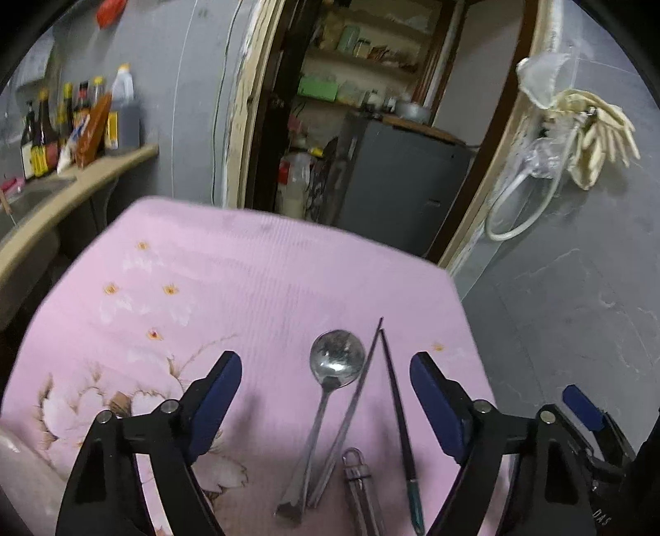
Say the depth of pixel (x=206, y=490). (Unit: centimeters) Close to 10.7cm.
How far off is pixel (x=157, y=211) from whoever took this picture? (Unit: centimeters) Depth: 26.2cm.
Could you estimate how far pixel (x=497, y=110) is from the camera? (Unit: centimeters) Somewhere near 49.5cm.
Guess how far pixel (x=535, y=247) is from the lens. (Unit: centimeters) 52.3cm.
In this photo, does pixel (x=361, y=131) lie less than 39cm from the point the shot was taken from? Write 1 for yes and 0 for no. 0
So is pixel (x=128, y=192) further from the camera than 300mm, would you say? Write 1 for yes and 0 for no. 1
